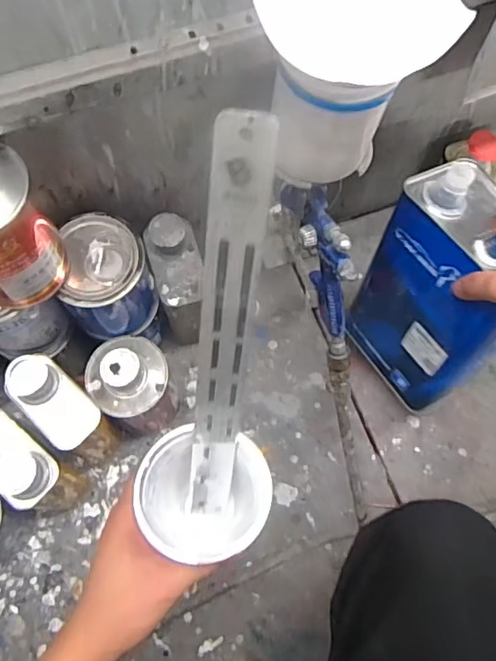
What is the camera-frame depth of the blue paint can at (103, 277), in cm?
65.5
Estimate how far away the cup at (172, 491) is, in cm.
42.2
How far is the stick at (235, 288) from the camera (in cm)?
35.5
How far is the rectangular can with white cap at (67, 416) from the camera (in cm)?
68.9
